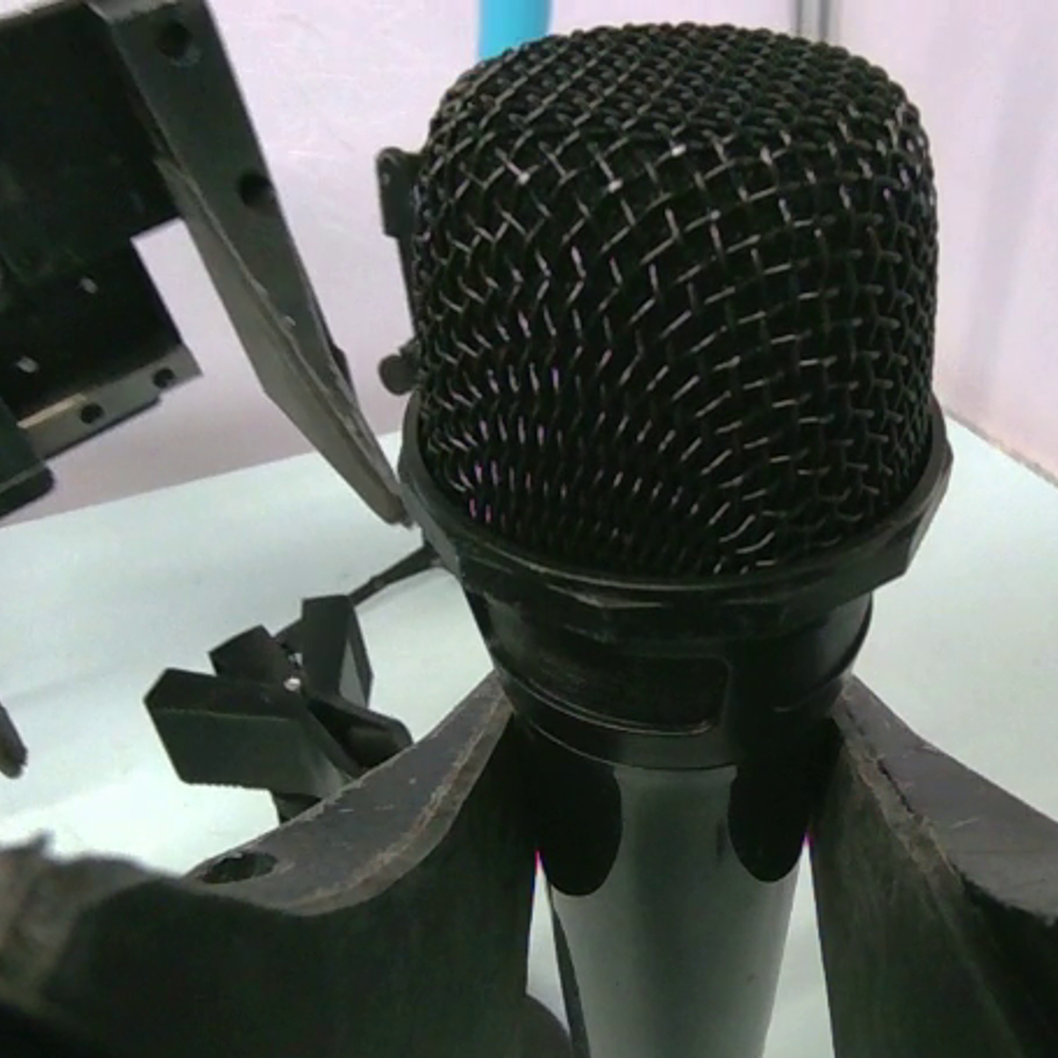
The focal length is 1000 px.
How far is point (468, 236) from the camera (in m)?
0.079
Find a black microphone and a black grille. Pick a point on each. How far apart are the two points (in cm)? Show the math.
Black microphone: pixel (680, 454), depth: about 8.1 cm
Black grille: pixel (673, 277), depth: about 7.5 cm
Offset in the image plane: about 1.3 cm
Depth offset = 8.1 - 7.5 = 0.6 cm
Total distance = sqrt(offset in the image plane^2 + depth offset^2) = sqrt(1.3^2 + 0.6^2) = 1.4 cm
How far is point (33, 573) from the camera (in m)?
0.644
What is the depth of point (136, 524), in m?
0.686
